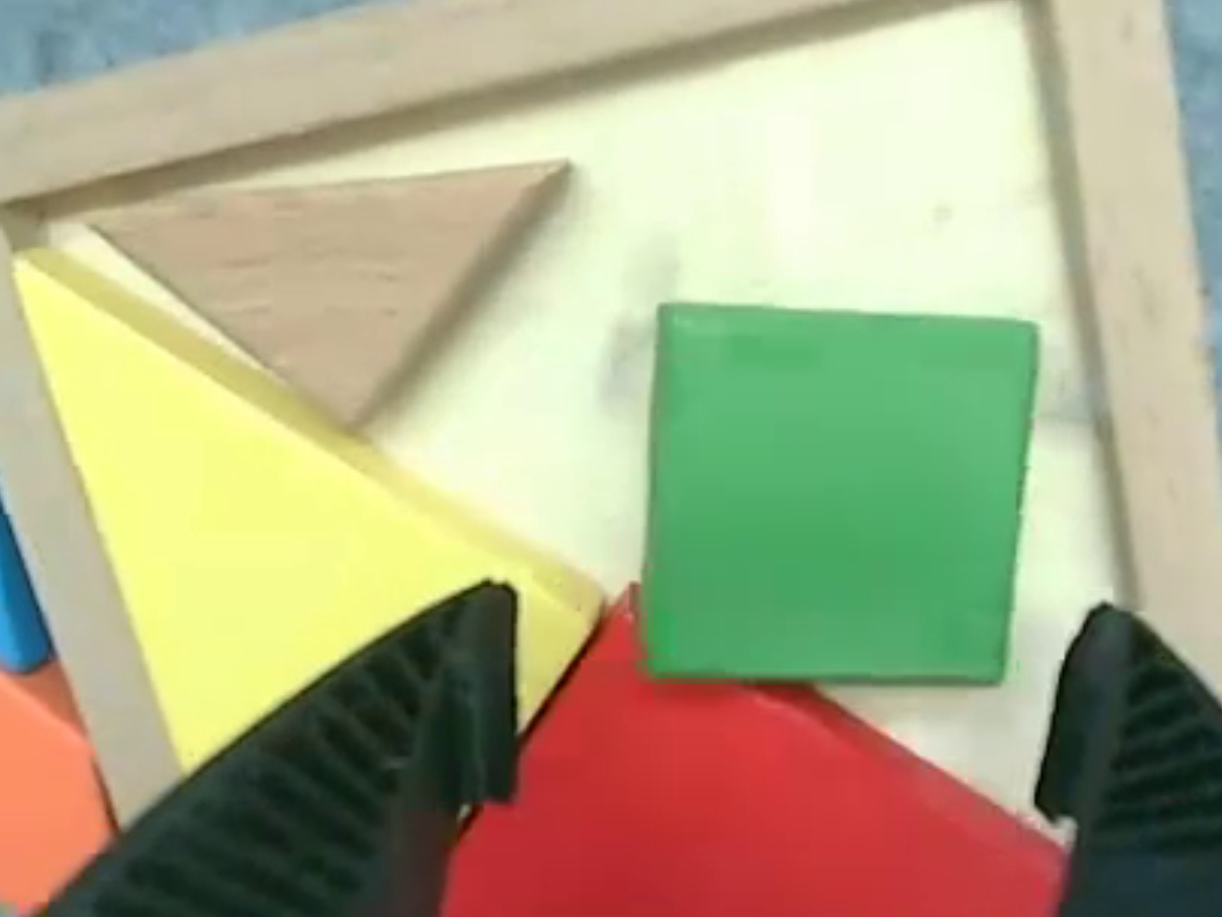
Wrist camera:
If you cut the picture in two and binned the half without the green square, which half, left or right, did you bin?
left
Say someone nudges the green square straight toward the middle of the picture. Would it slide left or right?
left
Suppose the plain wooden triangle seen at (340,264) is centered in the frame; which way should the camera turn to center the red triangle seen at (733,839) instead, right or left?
right
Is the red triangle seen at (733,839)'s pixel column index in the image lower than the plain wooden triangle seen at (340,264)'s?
no
